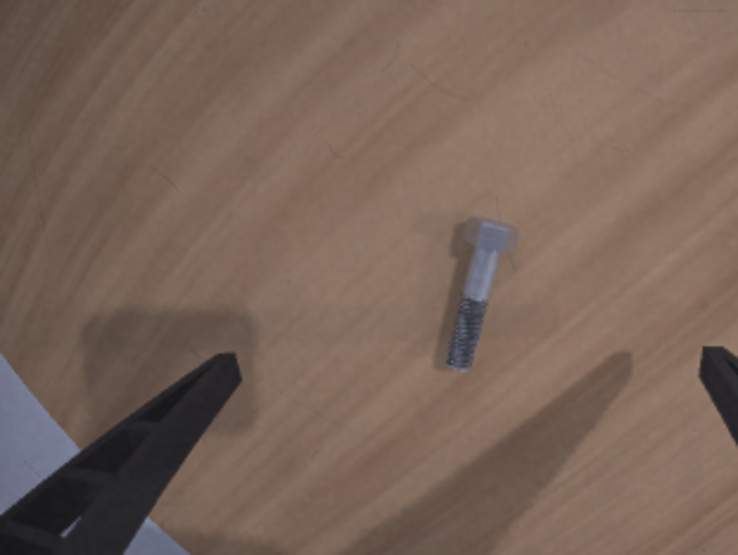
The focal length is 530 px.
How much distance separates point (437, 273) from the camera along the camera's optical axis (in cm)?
11.3

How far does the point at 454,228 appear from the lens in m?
0.110

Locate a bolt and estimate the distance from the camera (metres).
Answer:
(478, 285), 0.104 metres

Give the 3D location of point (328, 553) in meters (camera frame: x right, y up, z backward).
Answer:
(-0.015, -0.077, -0.138)

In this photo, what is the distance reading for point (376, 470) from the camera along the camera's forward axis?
0.419ft

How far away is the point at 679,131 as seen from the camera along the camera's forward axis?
96mm

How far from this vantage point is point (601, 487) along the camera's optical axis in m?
0.117

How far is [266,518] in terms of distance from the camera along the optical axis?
138 mm

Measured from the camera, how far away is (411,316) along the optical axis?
0.116 meters

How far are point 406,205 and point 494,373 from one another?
0.042 meters

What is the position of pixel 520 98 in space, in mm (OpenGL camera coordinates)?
(29, 37, -101)

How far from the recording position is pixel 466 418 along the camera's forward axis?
0.392 feet

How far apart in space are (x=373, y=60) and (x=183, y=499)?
0.415 feet
